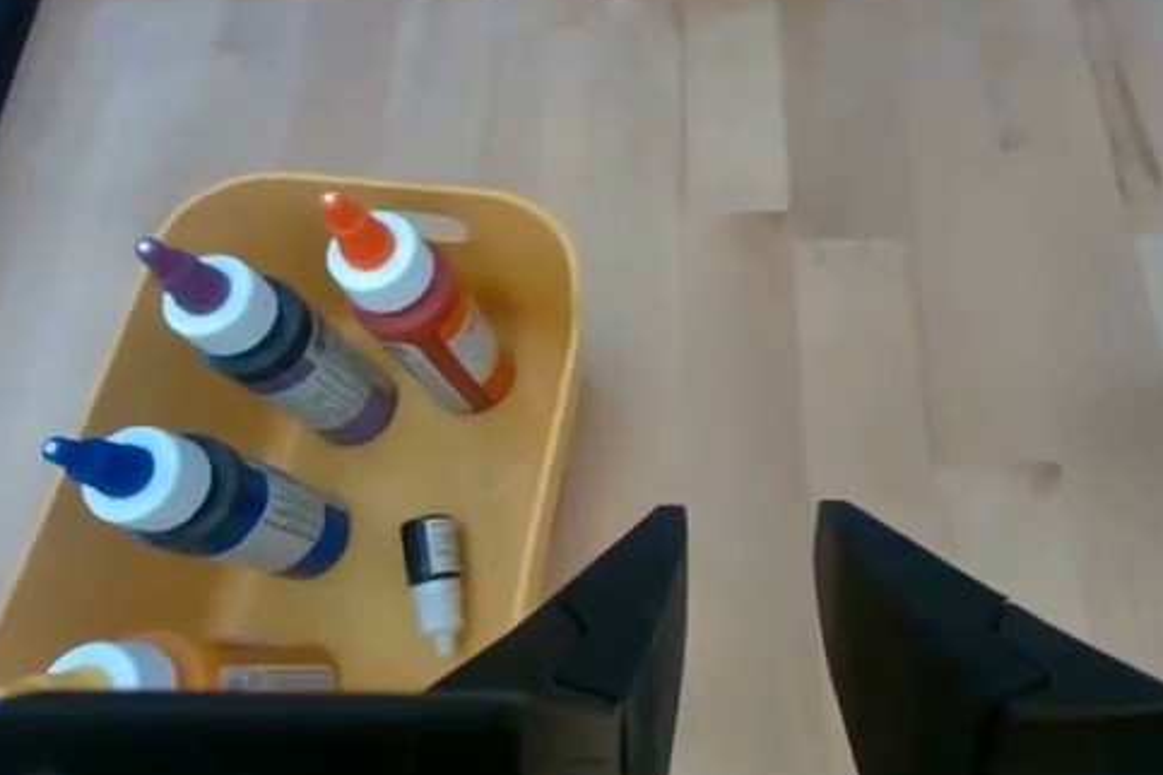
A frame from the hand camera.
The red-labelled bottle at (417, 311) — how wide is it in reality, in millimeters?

31 mm

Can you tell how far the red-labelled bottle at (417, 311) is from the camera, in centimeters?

24.0 cm

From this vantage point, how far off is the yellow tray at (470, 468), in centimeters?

30.4 cm

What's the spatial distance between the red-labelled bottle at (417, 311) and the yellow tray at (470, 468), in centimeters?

8.4 cm

